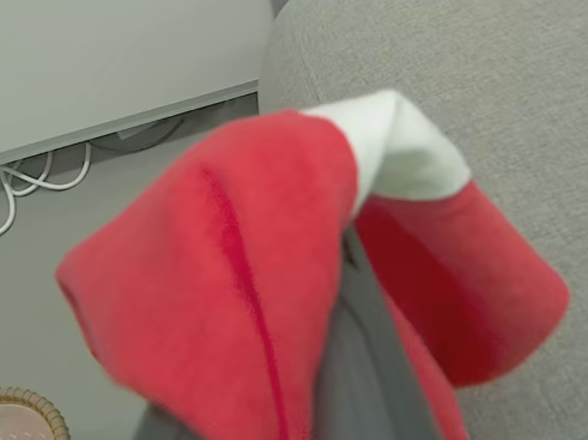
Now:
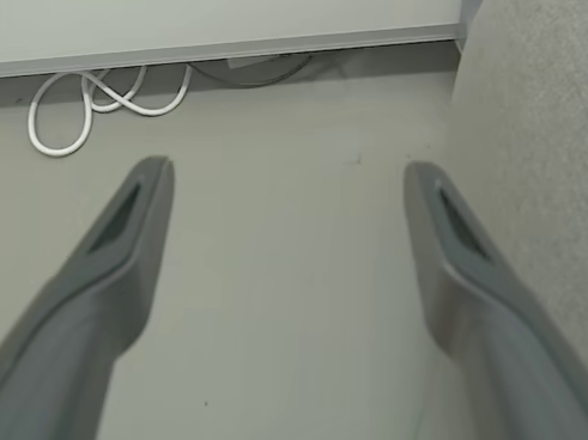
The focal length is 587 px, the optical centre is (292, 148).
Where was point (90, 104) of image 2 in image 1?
[11, 191]
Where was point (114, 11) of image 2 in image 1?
[18, 113]
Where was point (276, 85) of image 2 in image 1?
[160, 145]
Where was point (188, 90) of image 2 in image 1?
[91, 162]
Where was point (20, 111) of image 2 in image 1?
out of view
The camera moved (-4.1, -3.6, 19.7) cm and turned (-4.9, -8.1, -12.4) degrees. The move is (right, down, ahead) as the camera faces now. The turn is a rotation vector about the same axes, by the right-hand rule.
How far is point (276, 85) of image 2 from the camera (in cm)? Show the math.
Same point in image 1: (160, 145)
Lens distortion: small
Without the rotation = (160, 145) rotated by (4.9, 8.1, 12.4) degrees = (253, 77)
Disparity in x = 253 − 276 = -23 px
Pixels from centre = 253 − 292 = -39 px
Depth = (focal length × move right − pixels from centre × move ahead) ÷ disparity = (587 × (-4.1) − (-39) × 19.7) ÷ (-23) = (-2406.7 − (-768.3)) ÷ (-23) = -1638.4 ÷ (-23) = 71.2 cm
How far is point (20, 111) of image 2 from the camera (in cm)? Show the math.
Same point in image 1: out of view, so can't triangulate
Depth by eye ≈ 72.7 cm
